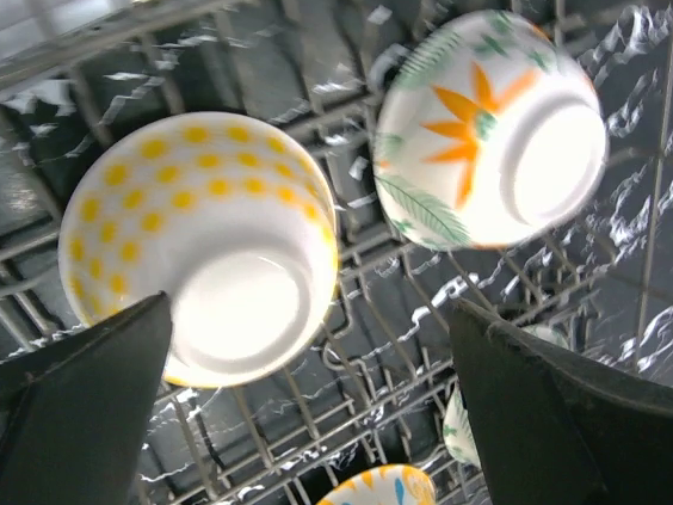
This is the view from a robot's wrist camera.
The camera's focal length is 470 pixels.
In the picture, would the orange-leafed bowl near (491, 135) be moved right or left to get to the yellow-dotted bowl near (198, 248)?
left
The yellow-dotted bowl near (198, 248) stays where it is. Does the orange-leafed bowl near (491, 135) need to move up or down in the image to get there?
down
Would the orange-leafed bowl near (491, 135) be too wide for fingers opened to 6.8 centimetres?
yep
